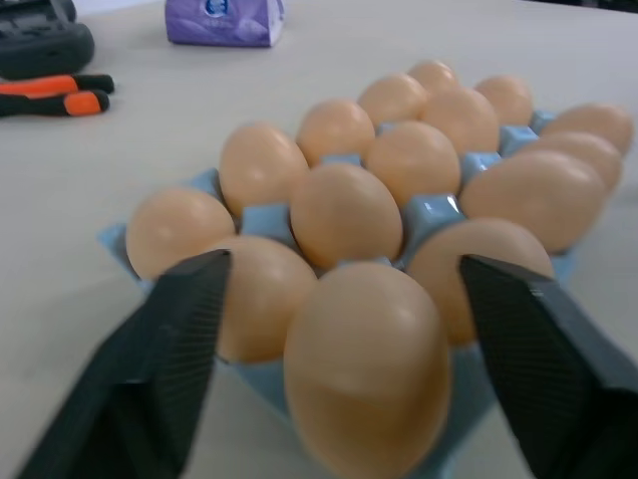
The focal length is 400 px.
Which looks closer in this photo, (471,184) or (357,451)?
(357,451)

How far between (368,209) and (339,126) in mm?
55

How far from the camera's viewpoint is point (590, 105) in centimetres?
20.0

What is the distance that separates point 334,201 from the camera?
132mm

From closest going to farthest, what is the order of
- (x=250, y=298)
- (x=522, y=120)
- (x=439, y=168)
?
(x=250, y=298)
(x=439, y=168)
(x=522, y=120)

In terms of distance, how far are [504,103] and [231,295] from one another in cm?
18.4

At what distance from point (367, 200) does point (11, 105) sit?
1.076 feet

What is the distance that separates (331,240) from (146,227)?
6.4 cm

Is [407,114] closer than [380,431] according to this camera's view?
No

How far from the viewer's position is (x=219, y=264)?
0.097m

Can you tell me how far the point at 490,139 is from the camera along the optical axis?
0.184 m

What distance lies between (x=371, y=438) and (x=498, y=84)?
0.678 ft

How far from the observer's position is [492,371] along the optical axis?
0.081m

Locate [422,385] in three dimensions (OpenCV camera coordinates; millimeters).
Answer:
(21, 29, 79)

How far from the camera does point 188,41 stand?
1.463ft

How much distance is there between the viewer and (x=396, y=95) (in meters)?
0.198

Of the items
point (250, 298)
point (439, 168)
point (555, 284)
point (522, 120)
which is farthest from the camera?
point (522, 120)

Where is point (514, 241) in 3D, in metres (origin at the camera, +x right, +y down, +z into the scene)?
(0.056, 0.001, 0.113)

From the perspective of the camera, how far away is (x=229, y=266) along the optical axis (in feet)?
0.344

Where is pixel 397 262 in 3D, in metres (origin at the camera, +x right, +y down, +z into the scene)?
(0.028, 0.008, 0.142)

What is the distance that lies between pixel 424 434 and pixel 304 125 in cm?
13.7

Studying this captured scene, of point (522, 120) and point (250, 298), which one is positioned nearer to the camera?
point (250, 298)

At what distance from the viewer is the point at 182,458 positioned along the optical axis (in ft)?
0.228
